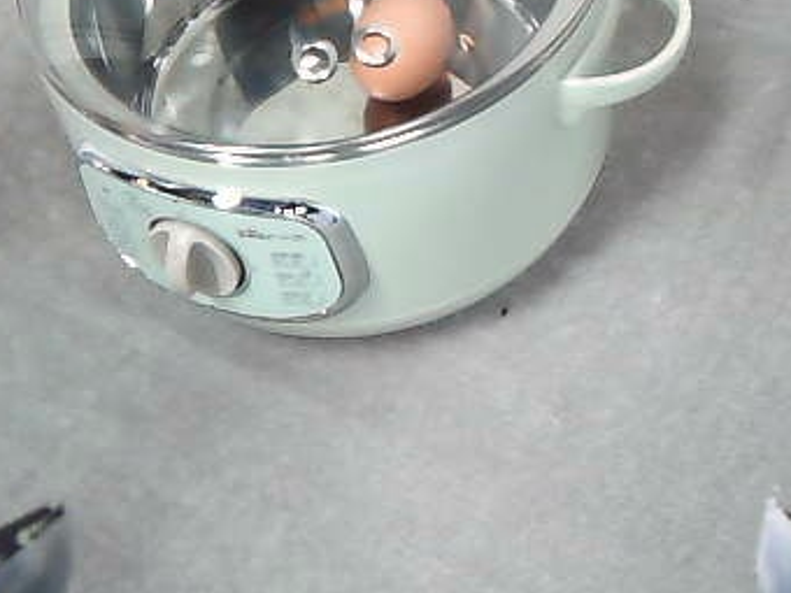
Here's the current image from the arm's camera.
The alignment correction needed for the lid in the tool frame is 10.6 cm to the left and 3.5 cm up.
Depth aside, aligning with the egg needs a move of 1.0 cm to the left and 2.8 cm up.
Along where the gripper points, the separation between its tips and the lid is 39.7 cm.
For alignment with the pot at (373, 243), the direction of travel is left.
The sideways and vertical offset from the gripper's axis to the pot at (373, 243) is 2.4 cm to the left and 4.0 cm down.
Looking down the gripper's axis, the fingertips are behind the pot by 26.7 cm.
